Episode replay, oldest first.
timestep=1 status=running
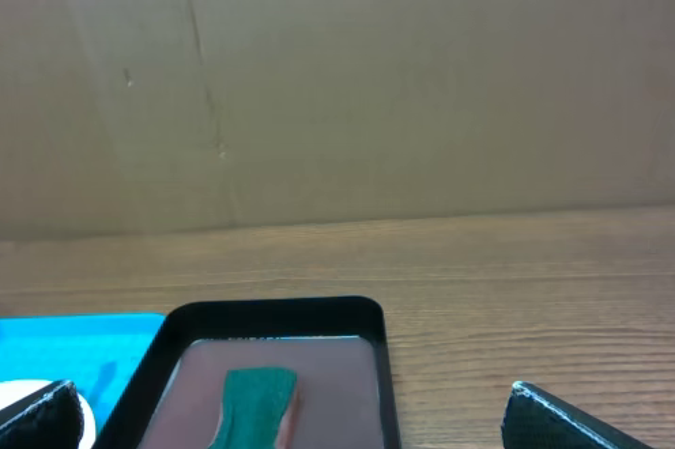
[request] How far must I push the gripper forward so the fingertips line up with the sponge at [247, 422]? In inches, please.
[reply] About 5.7 inches.
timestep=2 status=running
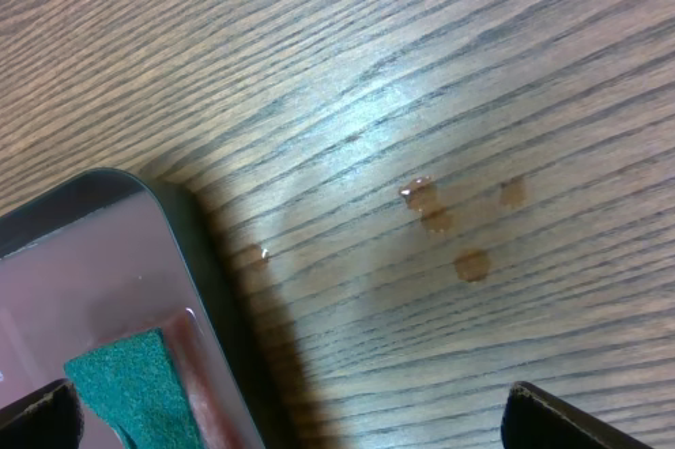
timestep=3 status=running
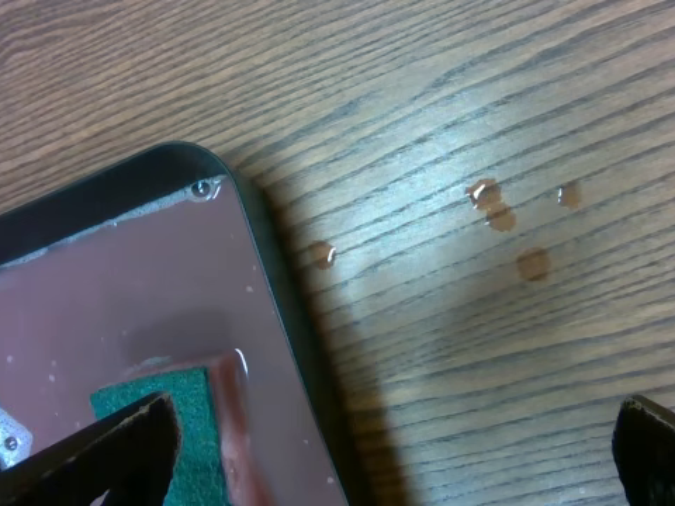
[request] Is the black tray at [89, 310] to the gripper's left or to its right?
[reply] Left.
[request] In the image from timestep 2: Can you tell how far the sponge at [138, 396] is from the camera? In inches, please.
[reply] About 7.5 inches.
